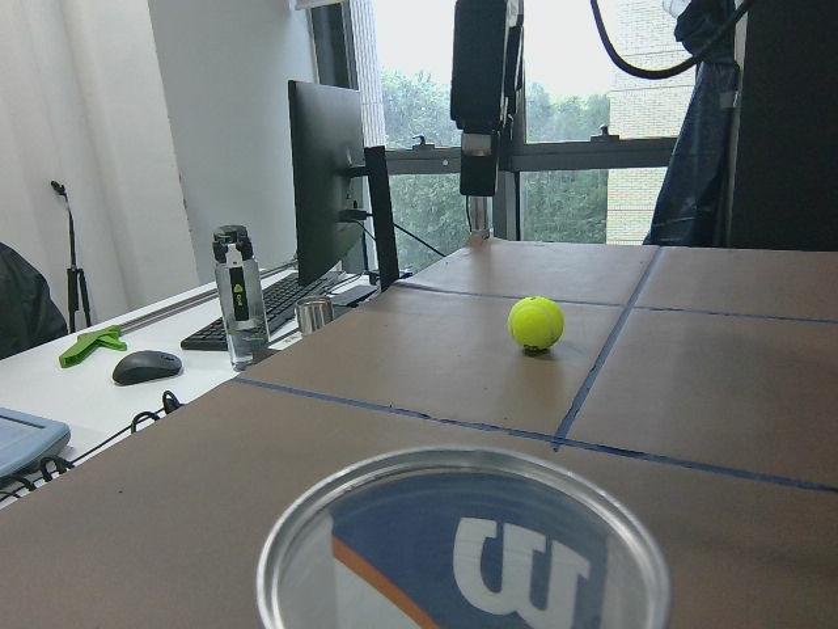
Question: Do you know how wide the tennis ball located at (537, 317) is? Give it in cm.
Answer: 6.6

